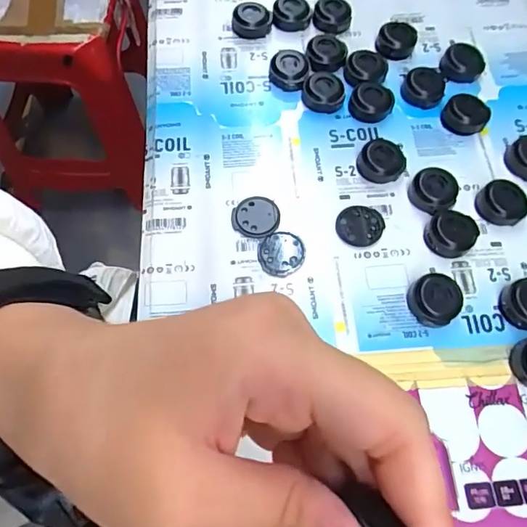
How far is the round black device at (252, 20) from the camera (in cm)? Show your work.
Endpoints: (231, 20), (272, 20)
Real size ≈ 3.2 cm
Size in pixels = 272 - 231 = 41 px
Focal length ≈ 470 px
Depth = focal length * real size / size in pixels = 470 * 3.2 / 41 = 36.7 cm
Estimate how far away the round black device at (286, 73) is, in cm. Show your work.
Endpoints: (288, 49), (288, 91)
Real size ≈ 3.1 cm
Size in pixels = 91 - 49 = 42 px
Depth = focal length * real size / size in pixels = 470 * 3.1 / 42 = 34.7 cm
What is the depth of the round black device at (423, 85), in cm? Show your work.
Endpoints: (400, 88), (445, 88)
Real size ≈ 3.3 cm
Size in pixels = 445 - 400 = 45 px
Depth = focal length * real size / size in pixels = 470 * 3.3 / 45 = 34.5 cm
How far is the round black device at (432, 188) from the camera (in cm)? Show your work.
Endpoints: (407, 191), (458, 191)
Real size ≈ 3.3 cm
Size in pixels = 458 - 407 = 51 px
Depth = focal length * real size / size in pixels = 470 * 3.3 / 51 = 30.4 cm
